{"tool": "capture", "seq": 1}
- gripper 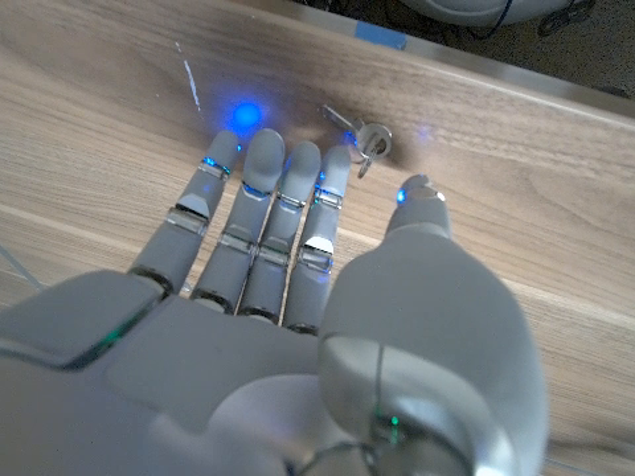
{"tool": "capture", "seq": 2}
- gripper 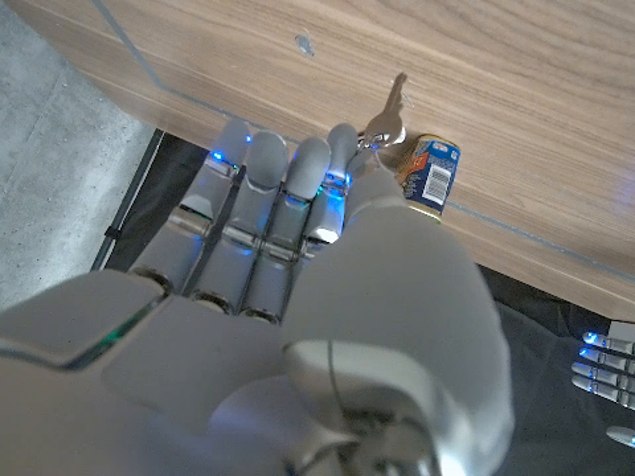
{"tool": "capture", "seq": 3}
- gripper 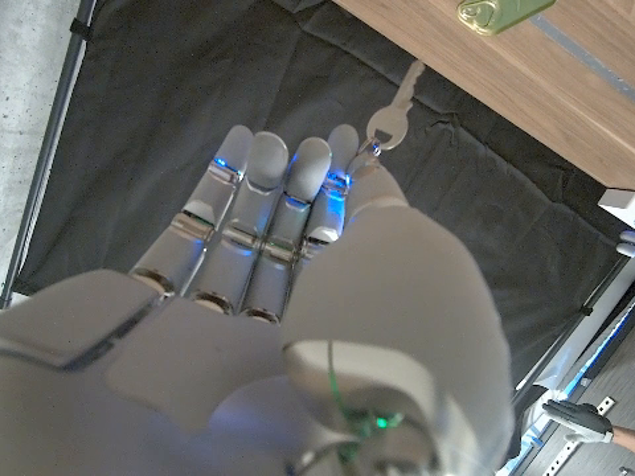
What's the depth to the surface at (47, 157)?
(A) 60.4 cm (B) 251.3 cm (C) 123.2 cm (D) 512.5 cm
A
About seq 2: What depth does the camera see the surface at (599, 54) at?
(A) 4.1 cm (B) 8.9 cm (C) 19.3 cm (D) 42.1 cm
C
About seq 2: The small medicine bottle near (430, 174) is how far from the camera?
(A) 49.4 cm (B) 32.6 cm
B
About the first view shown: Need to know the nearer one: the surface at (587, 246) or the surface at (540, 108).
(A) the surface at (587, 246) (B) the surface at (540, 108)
B
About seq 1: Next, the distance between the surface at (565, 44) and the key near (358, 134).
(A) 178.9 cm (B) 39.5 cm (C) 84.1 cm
C
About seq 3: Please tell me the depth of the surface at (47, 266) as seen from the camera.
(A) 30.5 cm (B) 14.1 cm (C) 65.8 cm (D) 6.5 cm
C
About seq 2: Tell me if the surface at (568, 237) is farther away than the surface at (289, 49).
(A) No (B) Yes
B
